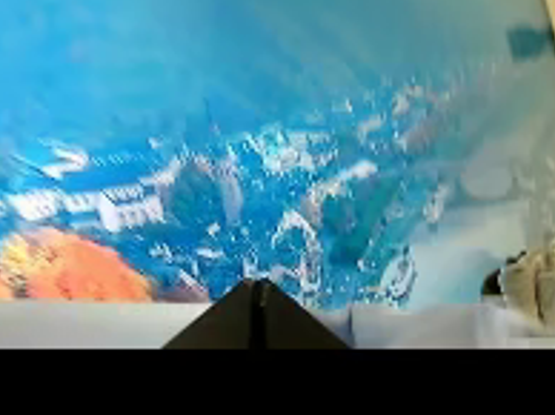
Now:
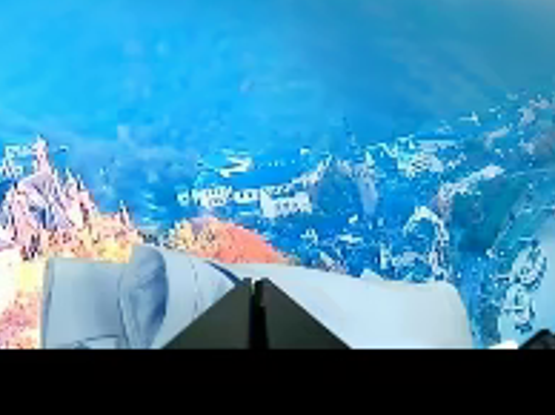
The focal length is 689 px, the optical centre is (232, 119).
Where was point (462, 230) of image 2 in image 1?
[332, 239]
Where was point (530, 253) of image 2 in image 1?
[401, 262]
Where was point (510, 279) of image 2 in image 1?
[381, 292]
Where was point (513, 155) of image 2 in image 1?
[387, 152]
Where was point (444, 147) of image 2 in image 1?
[316, 140]
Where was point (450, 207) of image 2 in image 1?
[321, 212]
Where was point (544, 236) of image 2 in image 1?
[415, 243]
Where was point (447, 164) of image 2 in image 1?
[319, 161]
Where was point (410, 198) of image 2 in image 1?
[278, 202]
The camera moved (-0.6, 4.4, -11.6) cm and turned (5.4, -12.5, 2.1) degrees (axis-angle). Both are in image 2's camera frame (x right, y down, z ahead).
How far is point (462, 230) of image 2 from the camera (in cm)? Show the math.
Match in image 1: (332, 239)
Lens distortion: small
With the camera's turn undone = (332, 239) rotated by (-5.4, 12.5, -2.1) degrees = (503, 310)
Shift in y = 310 - 230 = 80 px
Pixels from centre = 310 - 119 = 191 px
Depth = (focal length * move down - pixels from centre * move ahead) / shift = (689 * 4.4 - 191 * (-11.6)) / 80 = (3031.6 - (-2215.6)) / 80 = 5247.2 / 80 = 65.6 cm
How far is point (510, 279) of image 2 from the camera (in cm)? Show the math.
Match in image 1: (381, 292)
Lens distortion: small
With the camera's turn undone = (381, 292) rotated by (-5.4, 12.5, -2.1) degrees = (565, 371)
Shift in y = 371 - 279 = 92 px
Pixels from centre = 371 - 119 = 252 px
Depth = (focal length * move down - pixels from centre * move ahead) / shift = (689 * 4.4 - 252 * (-11.6)) / 92 = (3031.6 - (-2923.2)) / 92 = 5954.8 / 92 = 64.7 cm
